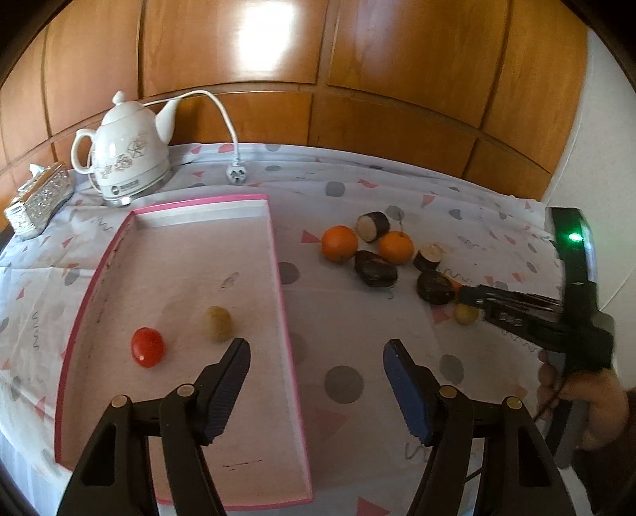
Measured from the camera, the surface at (139, 355) is 135 mm away.
The z-distance from the camera to the surface at (280, 426) is 138 mm.
The estimated depth of the surface at (251, 425) from the camera is 136 mm.
The distance between the camera and the surface at (399, 184) comes out to 425 mm.
